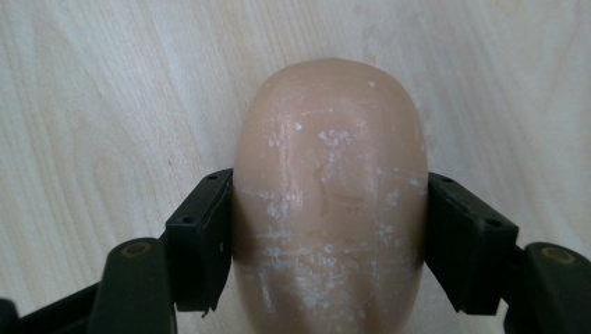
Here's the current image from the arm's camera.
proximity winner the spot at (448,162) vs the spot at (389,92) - the spot at (389,92)
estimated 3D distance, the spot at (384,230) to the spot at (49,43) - 12.9 cm
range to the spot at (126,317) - 4.8 cm
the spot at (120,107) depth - 11.0 cm
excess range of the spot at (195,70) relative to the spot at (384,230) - 3.6 cm
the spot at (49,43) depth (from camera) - 10.7 cm
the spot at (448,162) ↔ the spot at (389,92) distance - 5.3 cm
